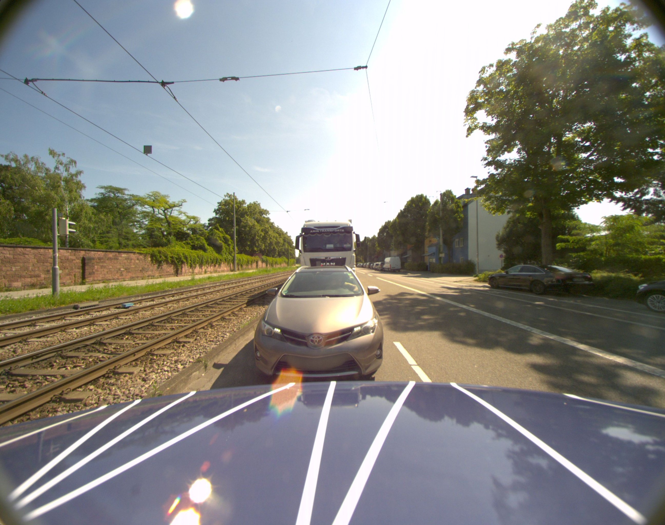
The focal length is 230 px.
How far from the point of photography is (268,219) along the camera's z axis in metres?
60.5

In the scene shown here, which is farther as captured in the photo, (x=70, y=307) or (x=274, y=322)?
(x=70, y=307)

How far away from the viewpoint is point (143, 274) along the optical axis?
17671 millimetres

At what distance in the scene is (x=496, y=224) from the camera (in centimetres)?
3084

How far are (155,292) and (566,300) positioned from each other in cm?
1904

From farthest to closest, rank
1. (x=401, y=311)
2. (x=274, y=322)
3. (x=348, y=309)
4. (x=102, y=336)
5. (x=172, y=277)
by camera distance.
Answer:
1. (x=172, y=277)
2. (x=401, y=311)
3. (x=102, y=336)
4. (x=348, y=309)
5. (x=274, y=322)

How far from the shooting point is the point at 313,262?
10.1 meters

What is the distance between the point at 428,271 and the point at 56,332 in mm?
37495

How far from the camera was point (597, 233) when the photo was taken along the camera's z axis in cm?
1574

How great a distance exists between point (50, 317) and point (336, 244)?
9.54 m

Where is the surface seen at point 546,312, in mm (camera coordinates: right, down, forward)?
(6887, 1521, 7574)

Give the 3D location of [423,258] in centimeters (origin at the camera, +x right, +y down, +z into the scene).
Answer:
(1777, -134, 4645)

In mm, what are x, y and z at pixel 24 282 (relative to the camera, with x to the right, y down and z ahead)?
(-14453, 801, 10902)

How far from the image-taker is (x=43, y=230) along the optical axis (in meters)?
24.2

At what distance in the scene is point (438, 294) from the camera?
450 inches

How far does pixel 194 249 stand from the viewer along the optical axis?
26.3 m

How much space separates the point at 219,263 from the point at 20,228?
18266 mm

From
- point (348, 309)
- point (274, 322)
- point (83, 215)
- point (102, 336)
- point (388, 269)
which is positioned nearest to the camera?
point (274, 322)

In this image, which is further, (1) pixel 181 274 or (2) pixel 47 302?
(1) pixel 181 274

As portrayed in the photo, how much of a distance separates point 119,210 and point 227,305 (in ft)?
207

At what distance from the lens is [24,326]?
586 centimetres

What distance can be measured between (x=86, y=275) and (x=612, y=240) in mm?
31993

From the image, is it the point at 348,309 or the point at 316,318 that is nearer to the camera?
the point at 316,318
